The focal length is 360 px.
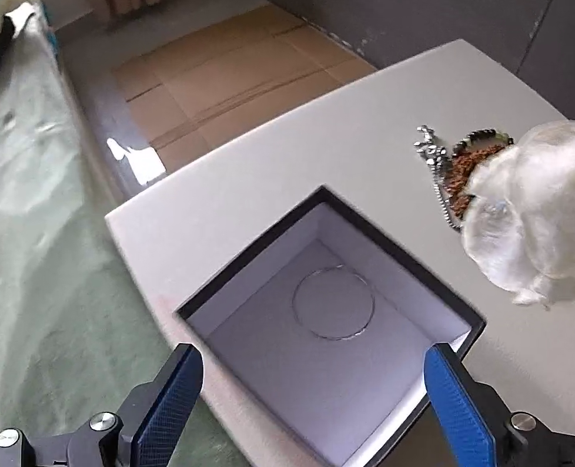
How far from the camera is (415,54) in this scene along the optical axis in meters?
0.849

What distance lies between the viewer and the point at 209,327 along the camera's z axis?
0.617ft

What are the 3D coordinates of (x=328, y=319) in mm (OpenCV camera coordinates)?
(25, 52, 214)

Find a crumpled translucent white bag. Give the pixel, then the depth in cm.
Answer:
[552, 219], 9.8 cm

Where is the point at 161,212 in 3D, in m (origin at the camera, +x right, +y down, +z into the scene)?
(-0.094, -0.016, 0.258)

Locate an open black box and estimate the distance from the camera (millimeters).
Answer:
(450,299), 166 millimeters

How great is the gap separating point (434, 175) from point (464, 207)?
0.124 feet

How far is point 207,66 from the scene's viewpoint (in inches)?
41.24

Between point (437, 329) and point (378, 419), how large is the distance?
0.062m

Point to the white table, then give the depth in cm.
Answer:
[261,167], 27.6 cm

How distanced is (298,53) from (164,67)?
44.2 cm

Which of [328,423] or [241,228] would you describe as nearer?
[328,423]

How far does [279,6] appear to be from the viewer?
48.25 inches

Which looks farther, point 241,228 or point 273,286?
point 241,228

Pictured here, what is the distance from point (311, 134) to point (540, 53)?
2.051 ft

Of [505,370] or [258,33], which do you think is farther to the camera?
[258,33]

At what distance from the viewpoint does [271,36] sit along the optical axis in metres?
1.117

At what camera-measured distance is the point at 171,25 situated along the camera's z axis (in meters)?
1.211

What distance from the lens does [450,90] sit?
319mm

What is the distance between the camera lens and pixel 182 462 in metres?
0.175

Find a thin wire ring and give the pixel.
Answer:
[333,303]
